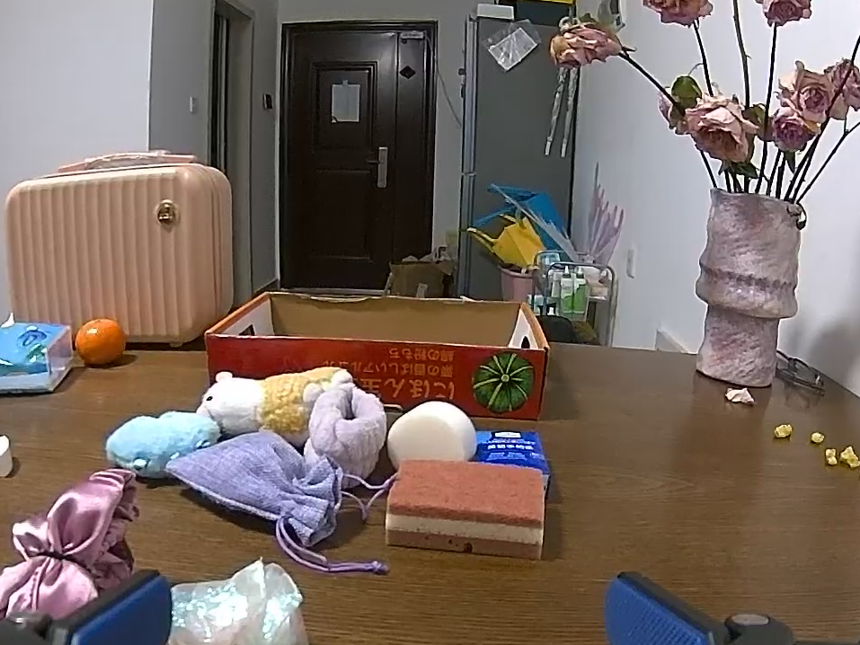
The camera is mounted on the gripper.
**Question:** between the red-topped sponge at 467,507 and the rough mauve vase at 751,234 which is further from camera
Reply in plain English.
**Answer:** Of the red-topped sponge at 467,507 and the rough mauve vase at 751,234, the more remote from the camera is the rough mauve vase.

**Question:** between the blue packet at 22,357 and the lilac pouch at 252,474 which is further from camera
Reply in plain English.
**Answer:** Of the blue packet at 22,357 and the lilac pouch at 252,474, the more remote from the camera is the blue packet.

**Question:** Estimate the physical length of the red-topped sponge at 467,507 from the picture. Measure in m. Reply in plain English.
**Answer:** The maximum extent of the red-topped sponge at 467,507 is roughly 0.098 metres.

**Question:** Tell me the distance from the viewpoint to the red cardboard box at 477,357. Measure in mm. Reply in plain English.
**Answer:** Looking through the camera, the red cardboard box at 477,357 is about 615 millimetres away.

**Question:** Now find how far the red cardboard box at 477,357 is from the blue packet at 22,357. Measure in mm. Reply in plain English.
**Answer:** The segment joining the blue packet at 22,357 and the red cardboard box at 477,357 has a length of 488 millimetres.

